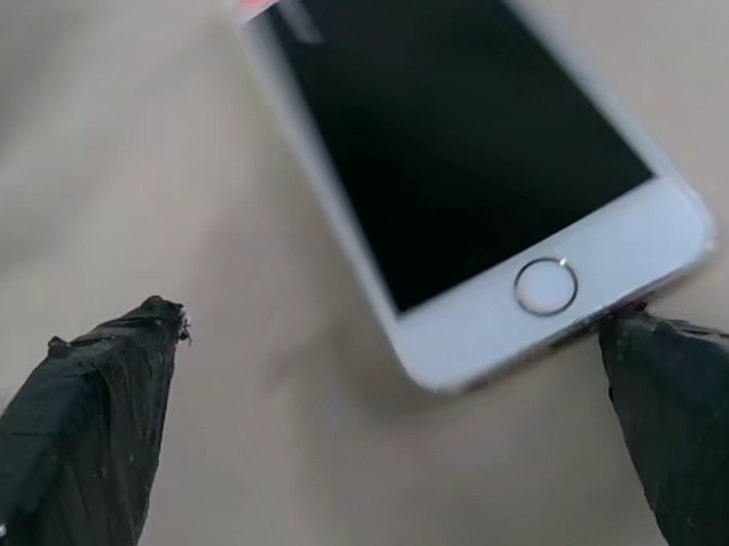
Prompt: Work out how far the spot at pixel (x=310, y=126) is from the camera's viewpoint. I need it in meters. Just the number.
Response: 0.123

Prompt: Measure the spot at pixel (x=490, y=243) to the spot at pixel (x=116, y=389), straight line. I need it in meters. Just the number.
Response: 0.062

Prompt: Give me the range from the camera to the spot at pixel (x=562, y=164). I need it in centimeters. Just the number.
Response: 10.5

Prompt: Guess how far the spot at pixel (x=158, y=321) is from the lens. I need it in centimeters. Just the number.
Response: 9.5

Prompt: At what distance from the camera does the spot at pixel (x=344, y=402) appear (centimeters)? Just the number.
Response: 10.9

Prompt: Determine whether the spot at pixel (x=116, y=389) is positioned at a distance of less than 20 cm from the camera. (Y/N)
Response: Y

